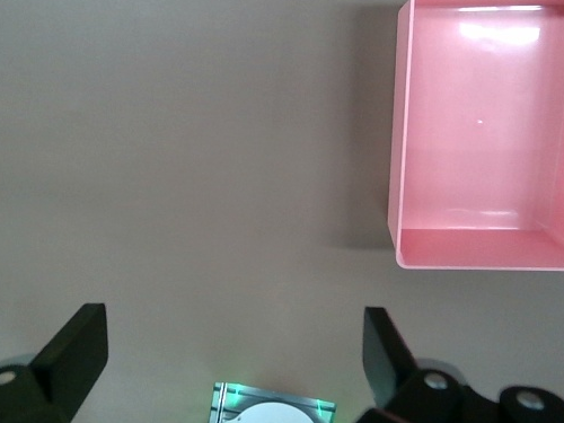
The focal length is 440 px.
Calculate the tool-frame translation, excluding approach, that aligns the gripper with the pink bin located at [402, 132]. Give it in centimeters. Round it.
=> right 17 centimeters, then up 5 centimeters
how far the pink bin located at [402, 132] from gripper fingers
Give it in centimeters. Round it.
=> 38 centimeters
